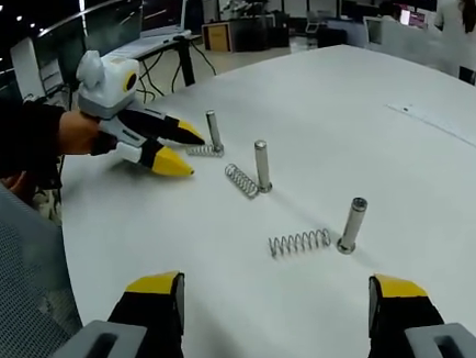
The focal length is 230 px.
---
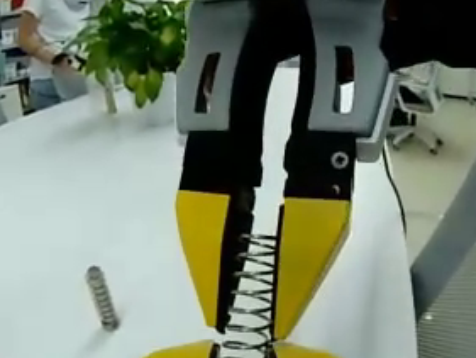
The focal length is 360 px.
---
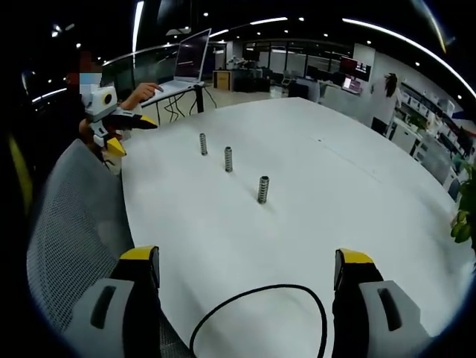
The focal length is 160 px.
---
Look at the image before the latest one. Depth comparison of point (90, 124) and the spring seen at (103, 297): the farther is point (90, 124).
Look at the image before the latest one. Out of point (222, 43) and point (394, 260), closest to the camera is point (222, 43).
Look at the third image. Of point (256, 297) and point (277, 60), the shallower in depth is point (256, 297).
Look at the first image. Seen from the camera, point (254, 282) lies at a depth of 18 centimeters.
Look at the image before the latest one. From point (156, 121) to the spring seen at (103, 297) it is 65 centimeters.
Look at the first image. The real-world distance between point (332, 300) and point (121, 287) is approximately 19 centimeters.
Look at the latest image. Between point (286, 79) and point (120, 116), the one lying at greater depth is point (286, 79).
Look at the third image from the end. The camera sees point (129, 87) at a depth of 26 centimeters.
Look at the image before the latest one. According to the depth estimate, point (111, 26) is 74 centimeters from the camera.
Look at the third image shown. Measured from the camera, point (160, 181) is 32 centimeters away.
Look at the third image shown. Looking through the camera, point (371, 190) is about 32 centimeters away.
